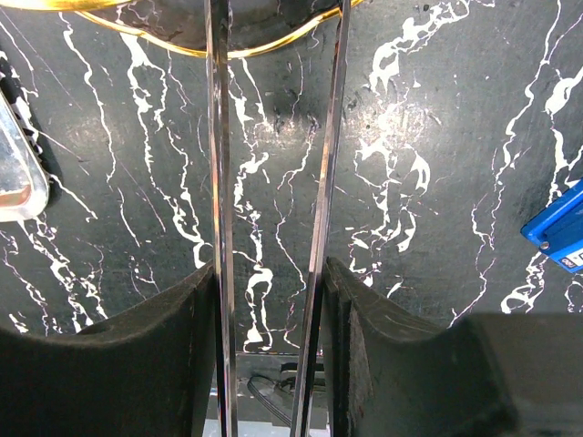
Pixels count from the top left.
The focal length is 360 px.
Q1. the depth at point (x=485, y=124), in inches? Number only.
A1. 8.8

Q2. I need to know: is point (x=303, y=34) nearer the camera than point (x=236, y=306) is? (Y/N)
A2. Y.

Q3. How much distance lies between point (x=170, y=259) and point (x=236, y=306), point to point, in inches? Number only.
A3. 2.8

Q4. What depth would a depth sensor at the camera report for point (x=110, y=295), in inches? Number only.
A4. 12.9

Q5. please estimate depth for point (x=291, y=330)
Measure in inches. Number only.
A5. 13.2

